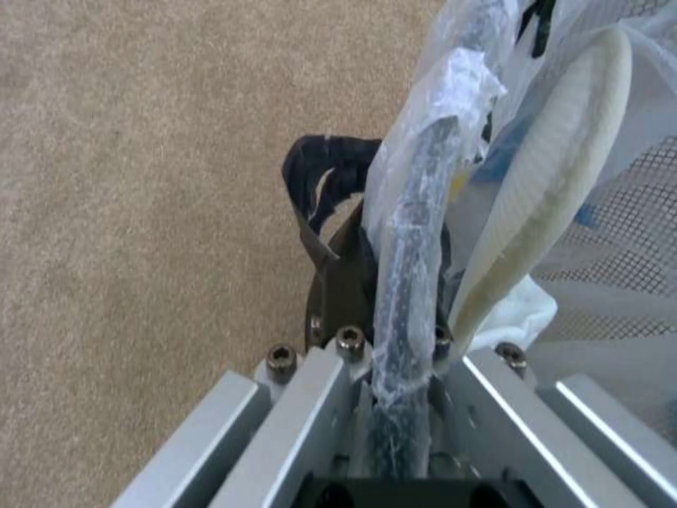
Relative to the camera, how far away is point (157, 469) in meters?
0.064

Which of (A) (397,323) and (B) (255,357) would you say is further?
(B) (255,357)

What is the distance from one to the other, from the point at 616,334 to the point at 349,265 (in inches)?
7.53

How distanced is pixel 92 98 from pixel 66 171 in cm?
7.5

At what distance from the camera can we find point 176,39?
0.431 m

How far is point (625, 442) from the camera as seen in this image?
64mm

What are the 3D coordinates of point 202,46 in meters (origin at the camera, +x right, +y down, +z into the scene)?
(-0.173, -0.202, 0.435)

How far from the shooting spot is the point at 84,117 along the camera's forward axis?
1.248 feet

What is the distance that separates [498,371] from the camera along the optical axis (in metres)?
0.082

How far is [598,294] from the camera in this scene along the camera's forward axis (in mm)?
214

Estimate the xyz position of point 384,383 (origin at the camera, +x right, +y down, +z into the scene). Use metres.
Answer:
(0.012, 0.025, 0.091)

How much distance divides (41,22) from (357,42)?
15.45 inches

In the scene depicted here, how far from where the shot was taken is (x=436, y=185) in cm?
9.2

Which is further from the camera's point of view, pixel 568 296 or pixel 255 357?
pixel 255 357

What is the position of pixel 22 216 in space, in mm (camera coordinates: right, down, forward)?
(-316, -30, 339)

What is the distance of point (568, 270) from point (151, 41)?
0.482 m

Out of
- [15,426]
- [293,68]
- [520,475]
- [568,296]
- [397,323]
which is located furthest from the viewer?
[293,68]

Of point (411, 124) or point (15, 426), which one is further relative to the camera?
point (15, 426)

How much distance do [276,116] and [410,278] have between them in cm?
37.8

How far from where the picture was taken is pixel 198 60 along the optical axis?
0.429m

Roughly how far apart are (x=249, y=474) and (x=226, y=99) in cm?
41.8

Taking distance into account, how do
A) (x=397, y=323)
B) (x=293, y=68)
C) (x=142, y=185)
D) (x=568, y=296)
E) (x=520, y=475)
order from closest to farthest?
(x=520, y=475), (x=397, y=323), (x=568, y=296), (x=142, y=185), (x=293, y=68)

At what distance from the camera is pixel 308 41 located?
472mm
